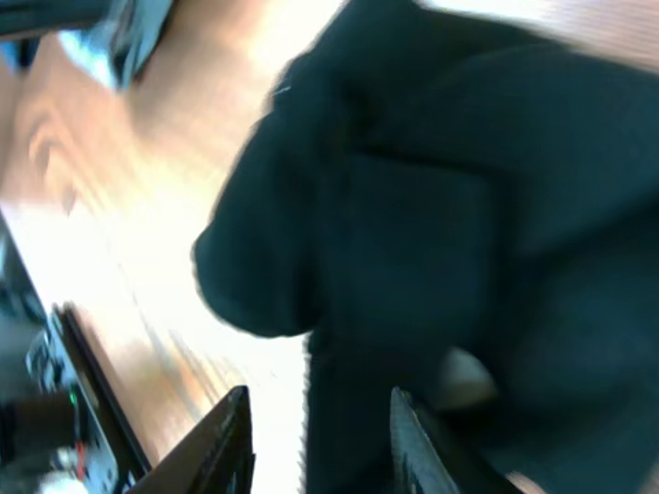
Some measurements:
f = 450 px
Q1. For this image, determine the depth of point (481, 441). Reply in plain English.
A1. Point (481, 441) is at a depth of 7.6 inches.

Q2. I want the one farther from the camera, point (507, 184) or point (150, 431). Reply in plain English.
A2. Of point (507, 184) and point (150, 431), the camera is farther from point (150, 431).

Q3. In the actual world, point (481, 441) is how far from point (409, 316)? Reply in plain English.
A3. A straight line from point (481, 441) to point (409, 316) would be 2.4 inches long.

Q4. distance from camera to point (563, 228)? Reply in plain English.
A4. From where the picture was taken, point (563, 228) is about 6.9 inches away.

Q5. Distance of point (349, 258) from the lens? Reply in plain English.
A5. Along the camera's viewing axis, point (349, 258) is 8.4 inches out.

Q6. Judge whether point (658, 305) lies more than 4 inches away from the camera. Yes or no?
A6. yes

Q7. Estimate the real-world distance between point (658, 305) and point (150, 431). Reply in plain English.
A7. Taking depth into account, point (658, 305) and point (150, 431) are 15.5 inches apart.

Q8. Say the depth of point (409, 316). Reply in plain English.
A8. Seen from the camera, point (409, 316) lies at a depth of 8.1 inches.

